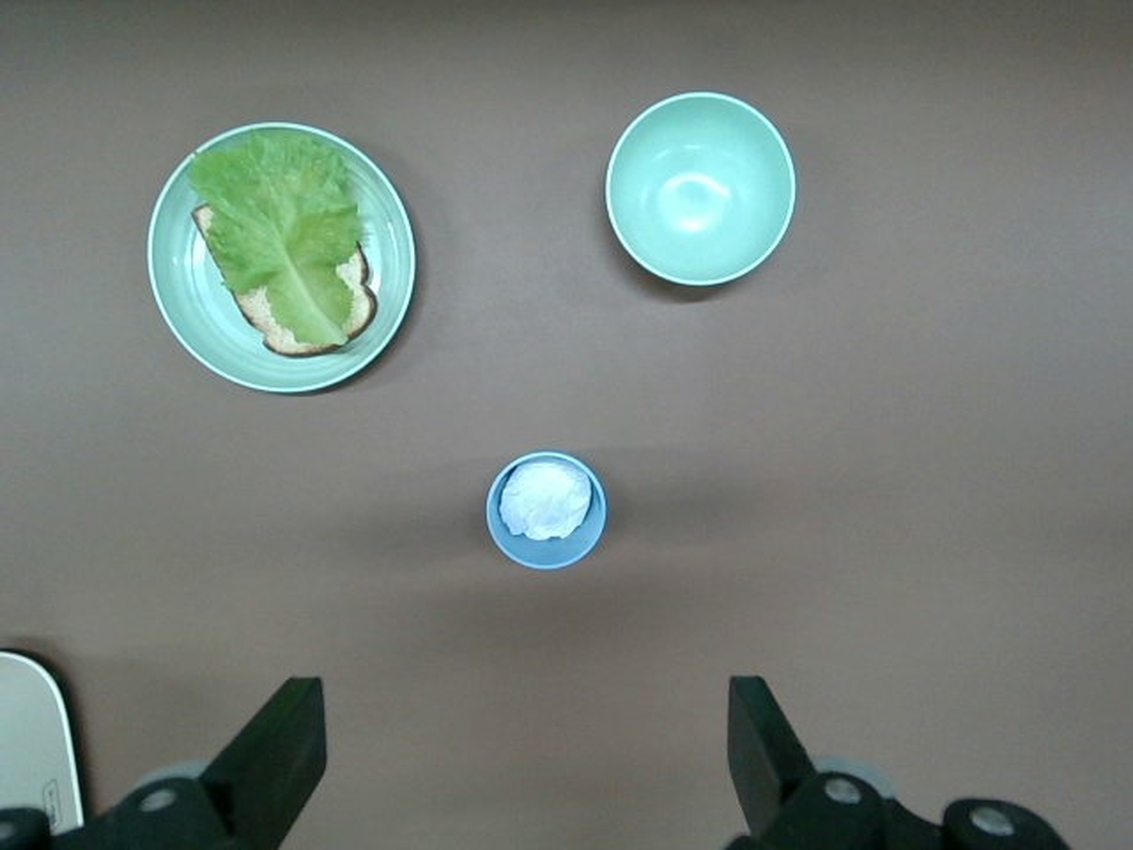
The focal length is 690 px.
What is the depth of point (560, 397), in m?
0.548
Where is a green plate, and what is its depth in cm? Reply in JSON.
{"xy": [199, 309], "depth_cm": 52.5}
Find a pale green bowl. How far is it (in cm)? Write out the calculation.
Location: (701, 169)
Edges: (700, 92), (700, 284)
Size in pixels = 284 - 92 = 192 px
True size ~ 13.3 cm
Distance from the camera = focal length * true size / size in pixels = 690 * 13.3 / 192 = 47.8 cm
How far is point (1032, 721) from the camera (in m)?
0.575
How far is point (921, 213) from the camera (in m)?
0.538
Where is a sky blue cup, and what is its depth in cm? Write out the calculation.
Location: (569, 549)
Edges: (487, 510), (606, 510)
Size in pixels = 606 - 487 = 119 px
True size ~ 8.6 cm
Distance from the camera = focal length * true size / size in pixels = 690 * 8.6 / 119 = 49.9 cm
